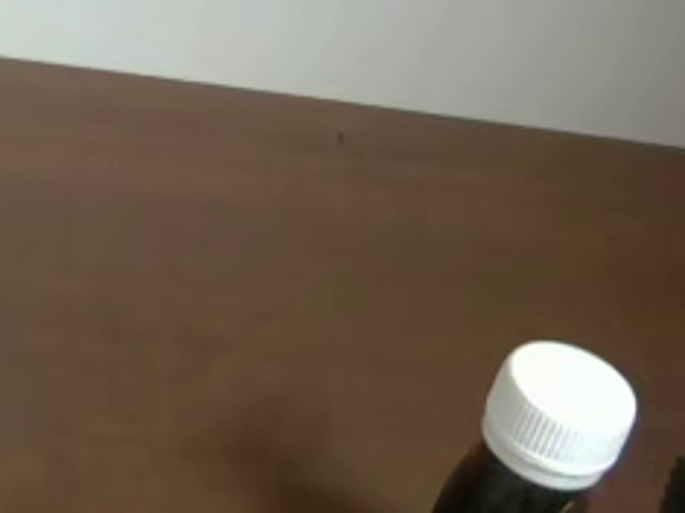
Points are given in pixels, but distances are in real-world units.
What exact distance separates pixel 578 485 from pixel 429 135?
0.412 m

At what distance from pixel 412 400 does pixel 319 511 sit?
0.255 ft

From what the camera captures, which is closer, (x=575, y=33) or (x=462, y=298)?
(x=462, y=298)

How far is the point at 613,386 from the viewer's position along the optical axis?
23.6 cm

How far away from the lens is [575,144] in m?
0.658

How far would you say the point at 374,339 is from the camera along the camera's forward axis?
1.388 feet

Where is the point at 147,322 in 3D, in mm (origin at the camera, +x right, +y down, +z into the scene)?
(-82, 28, 395)

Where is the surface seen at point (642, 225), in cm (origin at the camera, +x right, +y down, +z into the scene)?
(16.2, -1.9, 57.8)

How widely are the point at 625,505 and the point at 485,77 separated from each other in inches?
13.30

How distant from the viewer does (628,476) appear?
39.0 cm

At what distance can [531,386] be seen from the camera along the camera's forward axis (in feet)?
0.749

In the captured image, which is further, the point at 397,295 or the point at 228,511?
the point at 397,295

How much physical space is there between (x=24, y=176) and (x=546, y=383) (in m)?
0.324

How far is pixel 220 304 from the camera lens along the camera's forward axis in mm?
417

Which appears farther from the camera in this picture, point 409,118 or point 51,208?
point 409,118

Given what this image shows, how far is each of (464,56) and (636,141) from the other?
0.136 m

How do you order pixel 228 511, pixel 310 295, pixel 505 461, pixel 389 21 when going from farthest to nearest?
pixel 389 21 → pixel 310 295 → pixel 228 511 → pixel 505 461

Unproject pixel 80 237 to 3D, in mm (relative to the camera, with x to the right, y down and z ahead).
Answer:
(-124, -9, 435)

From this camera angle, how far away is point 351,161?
0.565 metres

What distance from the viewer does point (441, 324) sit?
0.447 metres

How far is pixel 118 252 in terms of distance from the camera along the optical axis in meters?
0.431

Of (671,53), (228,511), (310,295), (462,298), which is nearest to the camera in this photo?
(228,511)

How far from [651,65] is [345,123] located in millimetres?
203
